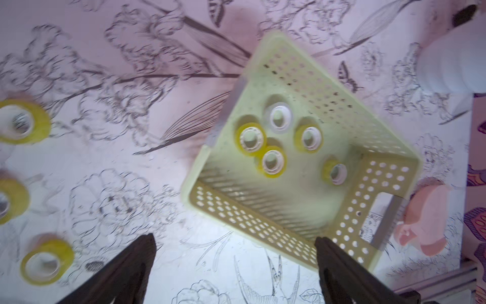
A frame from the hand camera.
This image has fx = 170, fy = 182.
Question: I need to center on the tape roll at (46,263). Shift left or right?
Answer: left

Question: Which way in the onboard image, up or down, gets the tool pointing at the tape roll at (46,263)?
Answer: down

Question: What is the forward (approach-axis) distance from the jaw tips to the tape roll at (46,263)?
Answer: 0.072 meters

